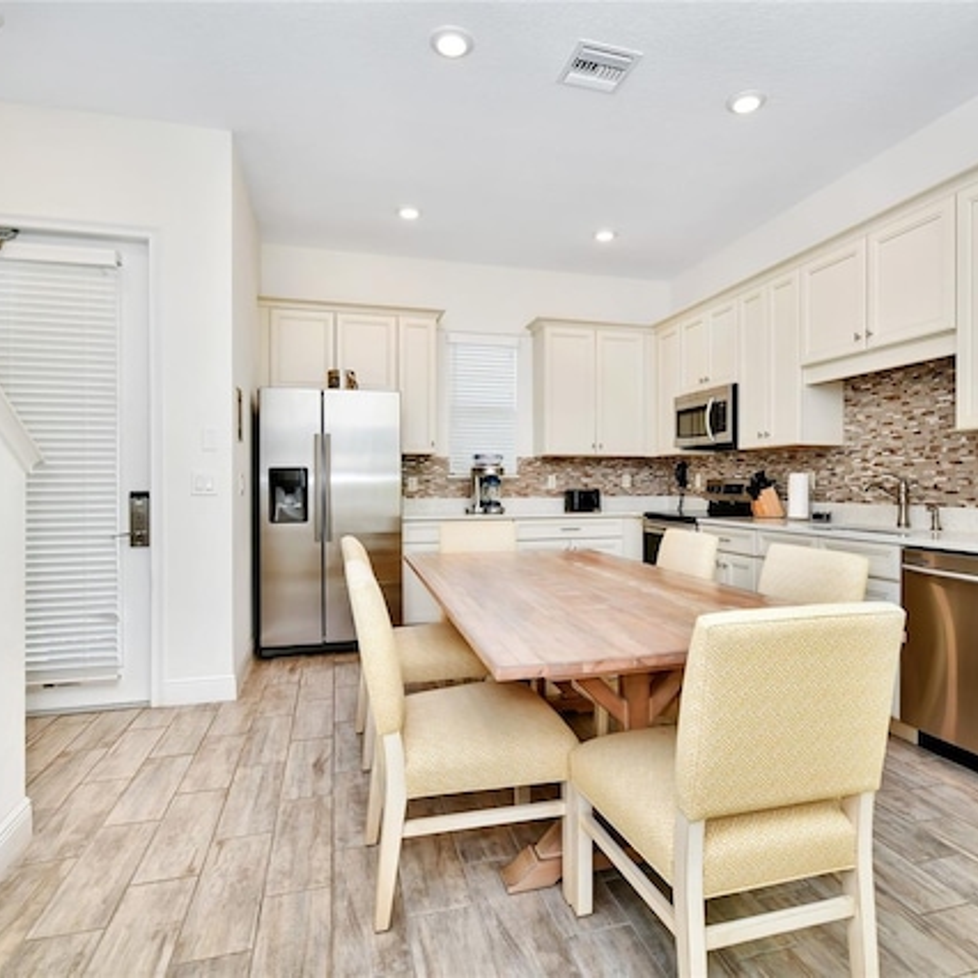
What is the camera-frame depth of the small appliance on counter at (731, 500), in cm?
450.4
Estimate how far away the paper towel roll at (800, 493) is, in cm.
391.6
